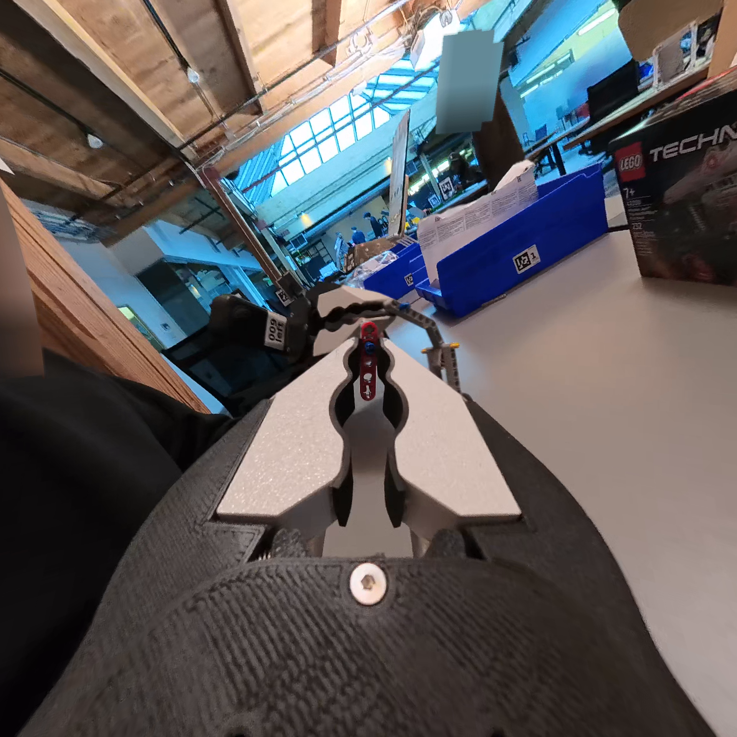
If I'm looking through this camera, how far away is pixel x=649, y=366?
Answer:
The depth at pixel x=649, y=366 is 0.231 m.
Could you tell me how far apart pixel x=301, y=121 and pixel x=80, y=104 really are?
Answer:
Pixel x=80, y=104 lies at a distance from pixel x=301, y=121 of about 2.652 m.
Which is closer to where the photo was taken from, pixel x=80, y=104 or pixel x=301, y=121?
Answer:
In the depth comparison of pixel x=80, y=104 and pixel x=301, y=121, the closer one is pixel x=80, y=104.
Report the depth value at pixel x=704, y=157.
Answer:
By my estimate, pixel x=704, y=157 is 0.224 m from the camera.
